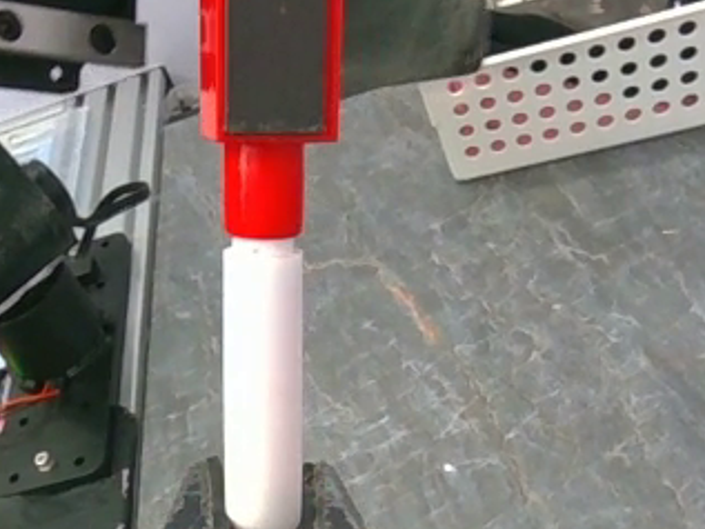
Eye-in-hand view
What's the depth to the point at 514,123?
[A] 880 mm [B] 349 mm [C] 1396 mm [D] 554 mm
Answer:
D
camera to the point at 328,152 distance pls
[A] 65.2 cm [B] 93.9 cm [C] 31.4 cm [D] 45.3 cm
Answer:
A
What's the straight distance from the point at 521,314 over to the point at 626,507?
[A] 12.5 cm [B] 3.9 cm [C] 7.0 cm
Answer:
A
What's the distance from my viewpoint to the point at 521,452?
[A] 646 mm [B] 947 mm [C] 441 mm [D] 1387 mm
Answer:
C
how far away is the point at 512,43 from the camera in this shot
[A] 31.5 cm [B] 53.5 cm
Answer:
B
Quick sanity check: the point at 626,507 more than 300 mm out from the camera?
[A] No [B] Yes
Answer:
B
